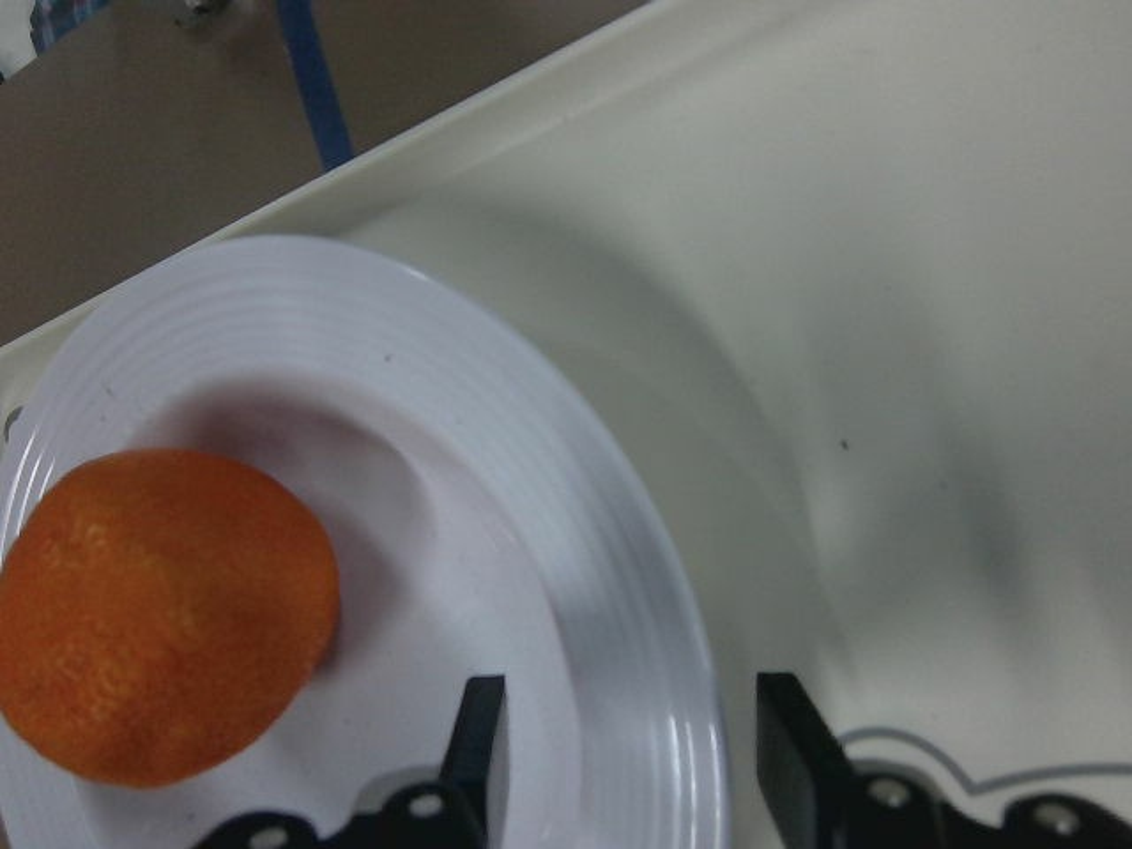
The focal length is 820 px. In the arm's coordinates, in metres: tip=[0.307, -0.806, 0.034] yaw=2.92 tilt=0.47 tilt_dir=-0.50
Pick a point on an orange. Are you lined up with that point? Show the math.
Orange: pixel (170, 579)
Going straight down, the gripper lands at: (647, 713)
Offset right in the picture ≈ -0.088 m
Offset up in the picture ≈ 0.029 m
Picture right, in the arm's axes = (cos(yaw), sin(yaw)) = (cos(2.92), sin(2.92)) = (-0.976, 0.220)
Picture up, in the arm's axes = (-sin(yaw), cos(yaw)) = (-0.220, -0.976)
Move = offset right × picture right + offset up × picture up = -0.088 × (-0.976, 0.220) + 0.029 × (-0.220, -0.976) = (0.080, -0.048) m
New position = tip + move = (0.307, -0.806) + (0.080, -0.048) = (0.387, -0.854) m
Distance to move = √(0.080² + (-0.048)²) = 0.093 m
Lined up (within 0.02 m)? 0.093 ≥ 0.02, so no
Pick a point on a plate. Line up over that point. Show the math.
Plate: pixel (328, 370)
Going straight down, the gripper lands at: (647, 713)
Offset right in the picture ≈ -0.069 m
Offset up in the picture ≈ 0.074 m
Picture right, in the arm's axes = (cos(yaw), sin(yaw)) = (cos(2.92), sin(2.92)) = (-0.976, 0.220)
Picture up, in the arm's axes = (-sin(yaw), cos(yaw)) = (-0.220, -0.976)
Move = offset right × picture right + offset up × picture up = -0.069 × (-0.976, 0.220) + 0.074 × (-0.220, -0.976) = (0.051, -0.087) m
New position = tip + move = (0.307, -0.806) + (0.051, -0.087) = (0.358, -0.893) m
Distance to move = √(0.051² + (-0.087)²) = 0.101 m
Lined up to begin with (within 0.02 m)? 0.101 ≥ 0.02, so no
